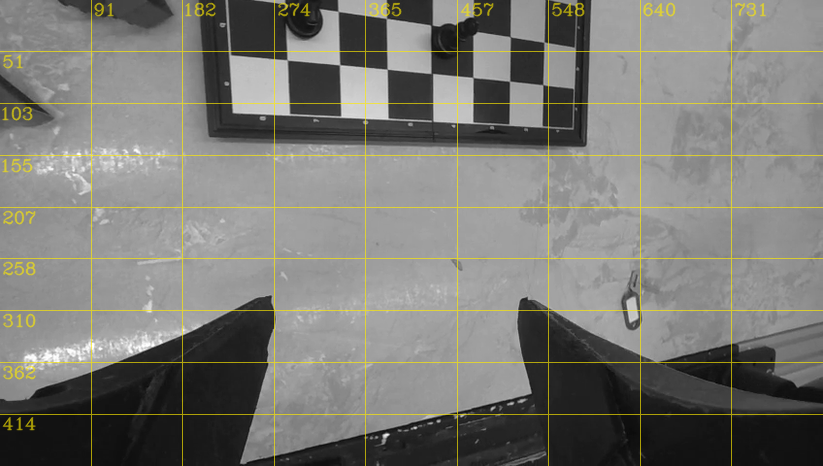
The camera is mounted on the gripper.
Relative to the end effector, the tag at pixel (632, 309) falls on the right.
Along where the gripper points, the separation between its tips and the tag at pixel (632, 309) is 168 millimeters.
